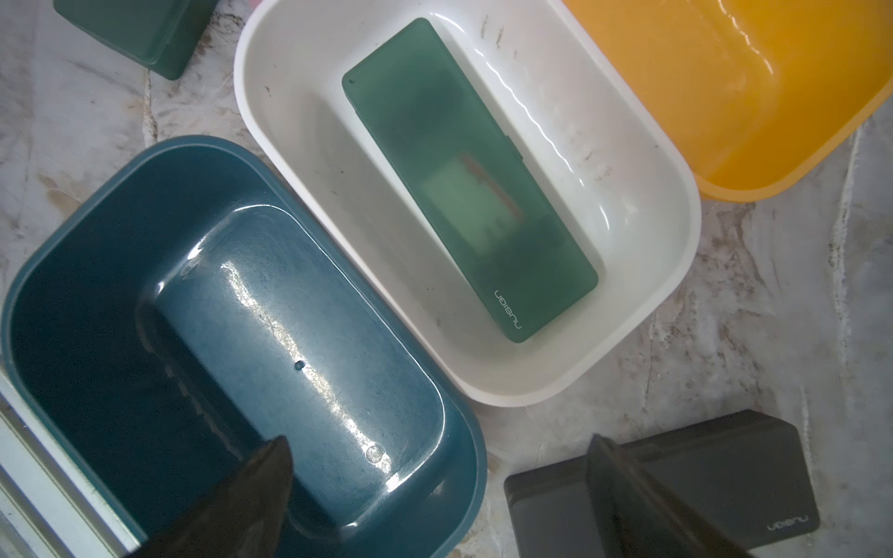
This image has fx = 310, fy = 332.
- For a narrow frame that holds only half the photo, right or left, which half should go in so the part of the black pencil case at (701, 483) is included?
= right
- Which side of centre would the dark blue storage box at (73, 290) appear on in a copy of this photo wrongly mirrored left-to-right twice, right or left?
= left
